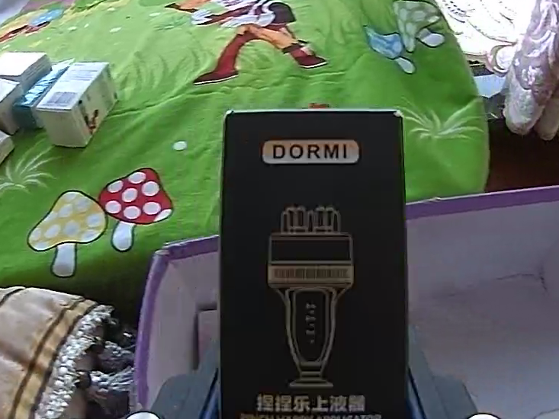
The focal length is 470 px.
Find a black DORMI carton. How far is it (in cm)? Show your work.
Position in the image: (314, 415)
Edge pixels: (219, 303), (405, 301)
Apparent span = sqrt((405 - 219)^2 + (303 - 301)^2) = 186 px
Real span: about 3.7 cm
Depth = focal length * real span / apparent span = 470 * 3.7 / 186 = 9.3 cm
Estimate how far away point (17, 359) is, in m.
0.196
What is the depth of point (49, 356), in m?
0.212
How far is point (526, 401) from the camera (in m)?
0.308
